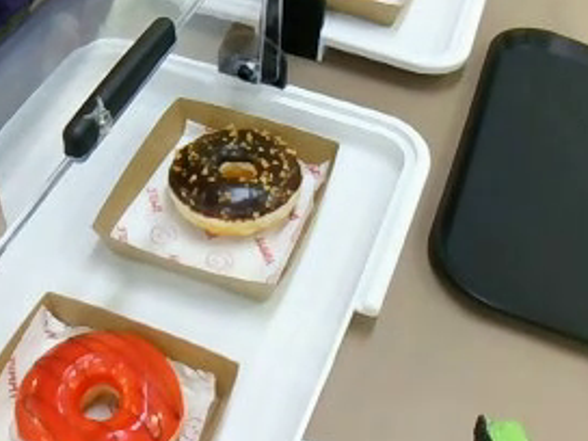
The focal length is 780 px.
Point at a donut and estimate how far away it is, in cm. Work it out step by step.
Position in the image: (232, 178)
Edge pixels: (169, 181), (301, 181)
Size in pixels = 301 − 169 = 132 px
True size ≈ 9.1 cm
Depth = focal length × true size ÷ size in pixels = 780 × 9.1 ÷ 132 = 53.8 cm
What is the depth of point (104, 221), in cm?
52.5
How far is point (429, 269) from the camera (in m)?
0.529
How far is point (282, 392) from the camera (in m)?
0.464
